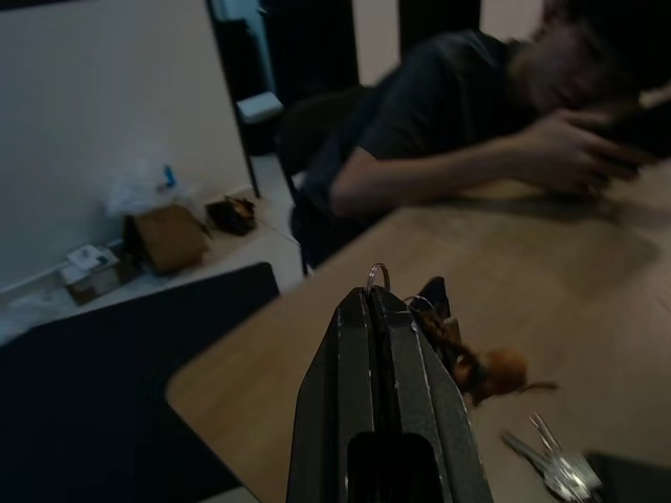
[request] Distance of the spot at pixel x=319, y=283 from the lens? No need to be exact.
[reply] 18 inches
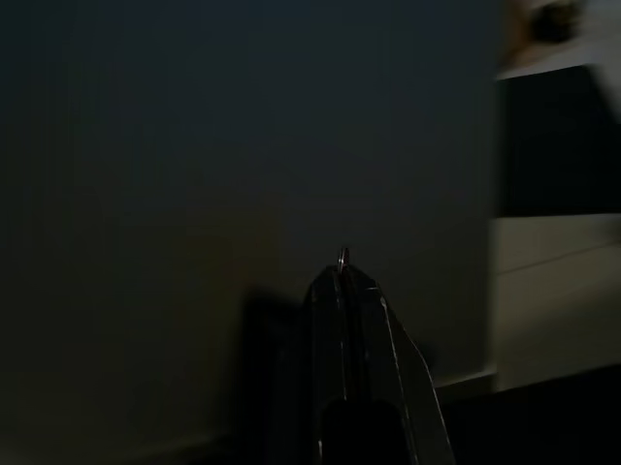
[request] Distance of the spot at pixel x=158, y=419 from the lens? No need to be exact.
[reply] 32 inches
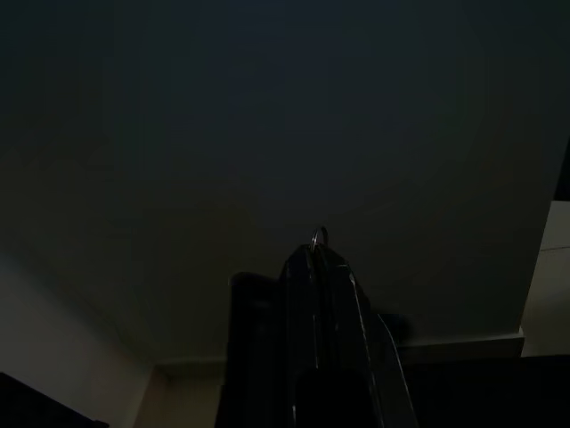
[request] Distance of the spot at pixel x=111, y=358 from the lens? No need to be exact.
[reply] 33 inches
